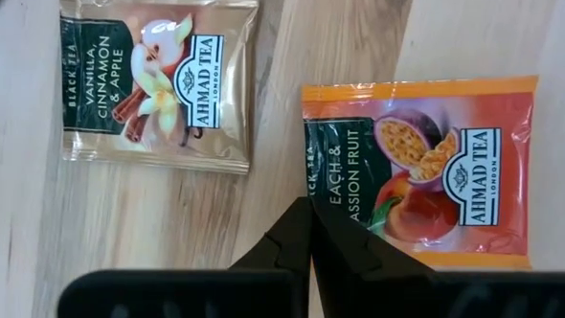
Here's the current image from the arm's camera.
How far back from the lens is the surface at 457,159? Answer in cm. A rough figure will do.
Estimated at 10 centimeters.

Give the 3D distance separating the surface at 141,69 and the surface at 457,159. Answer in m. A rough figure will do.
Looks like 0.12 meters.

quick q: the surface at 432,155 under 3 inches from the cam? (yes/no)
No

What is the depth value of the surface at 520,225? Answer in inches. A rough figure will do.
The surface at 520,225 sits about 4 inches away.

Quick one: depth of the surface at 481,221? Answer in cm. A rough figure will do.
It's roughly 10 centimeters from the lens.

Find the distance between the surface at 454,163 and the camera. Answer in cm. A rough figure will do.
It's about 10 centimeters away.

